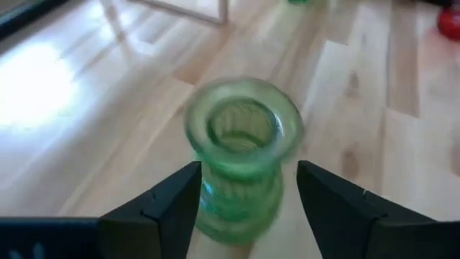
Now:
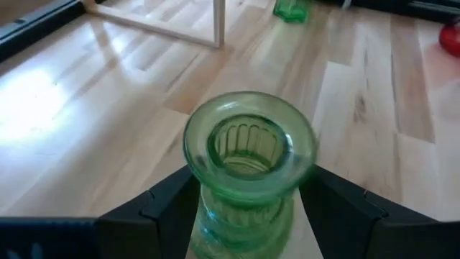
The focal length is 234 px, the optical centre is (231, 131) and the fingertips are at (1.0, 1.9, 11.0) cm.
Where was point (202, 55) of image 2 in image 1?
[207, 30]
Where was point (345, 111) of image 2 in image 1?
[338, 87]
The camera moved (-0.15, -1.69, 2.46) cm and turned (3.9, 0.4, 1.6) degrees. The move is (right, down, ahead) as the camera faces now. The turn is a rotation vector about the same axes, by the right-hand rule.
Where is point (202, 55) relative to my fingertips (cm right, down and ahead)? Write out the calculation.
Match in image 1: (207, 30)
Lens distortion: small
With the camera's turn undone = (207, 30) rotated by (-3.9, -0.4, -1.6) degrees = (203, 49)
Disparity in y = 49 − 55 = -6 px, too small to triangulate
Depth by eye ≈ 33.6 cm
Right of the camera = (x − centre x) × depth / focal length = (202 − 231) × 33.6 / 234 = -4.2 cm
Down from the camera = (y − centre y) × depth / focal length = (55 − 131) × 33.6 / 234 = -10.9 cm
From the fingertips = (right, down, depth) − fingertips = (-4.2, -10.9, 33.6) − (1.0, 1.9, 11.0) = (-5.2, -12.8, 22.6) cm
Is that point where the fingertips would close? no
